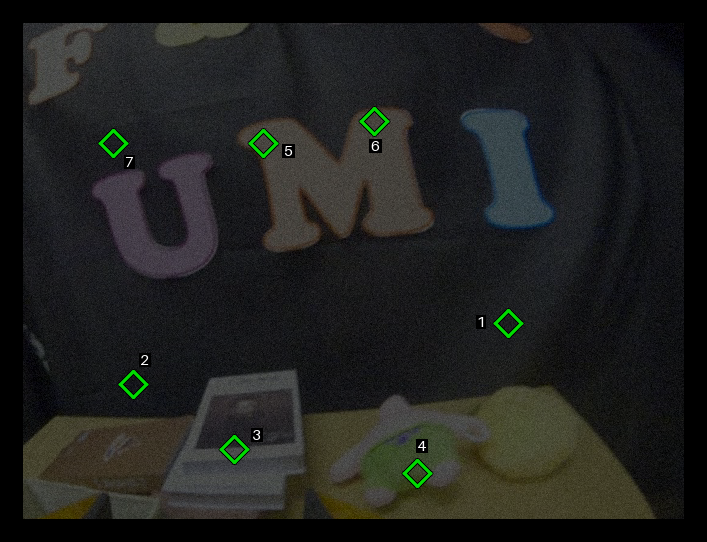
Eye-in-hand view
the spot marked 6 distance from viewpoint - 0.828 m.
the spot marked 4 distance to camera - 0.468 m.
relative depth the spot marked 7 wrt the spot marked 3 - 0.354 m.
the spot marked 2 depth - 0.916 m.
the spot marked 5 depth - 0.832 m.
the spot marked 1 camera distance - 0.890 m.
